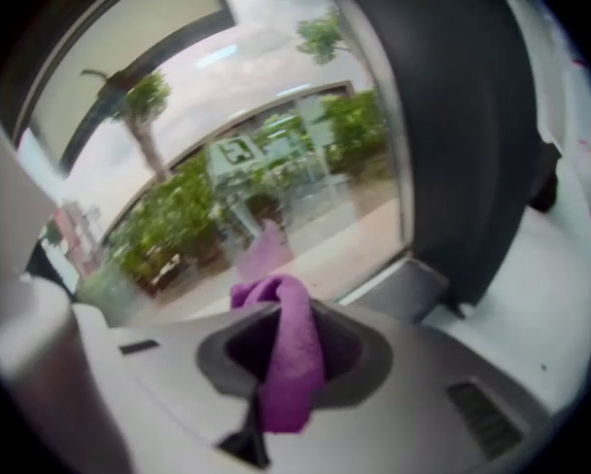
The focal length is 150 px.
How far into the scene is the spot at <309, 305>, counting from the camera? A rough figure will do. 10 cm
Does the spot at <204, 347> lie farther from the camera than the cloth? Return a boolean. false
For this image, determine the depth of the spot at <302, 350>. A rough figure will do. 8 cm
